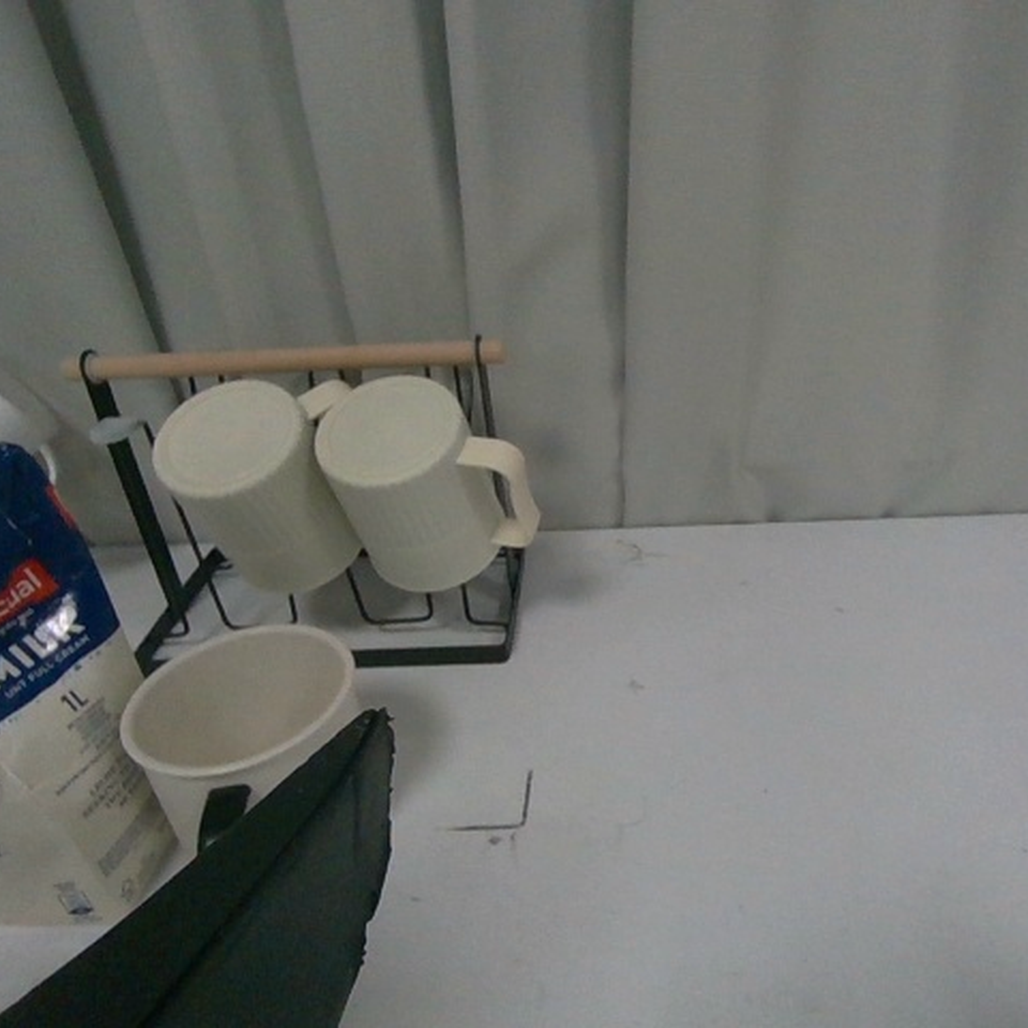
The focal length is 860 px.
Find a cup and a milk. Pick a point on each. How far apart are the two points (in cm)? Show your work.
Cup: pixel (240, 707), depth ≈ 40.7 cm
Milk: pixel (39, 684), depth ≈ 32.0 cm
Gap in the image plane ≈ 4.5 cm
Depth gap = 40.7 − 32.0 = 8.7 cm
Straight-line distance = √(gap in the image plane² + depth gap²) = √(4.5² + 8.7²) = 9.8 cm
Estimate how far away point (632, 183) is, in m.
0.470
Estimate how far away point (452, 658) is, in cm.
50.8
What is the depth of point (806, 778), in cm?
42.8
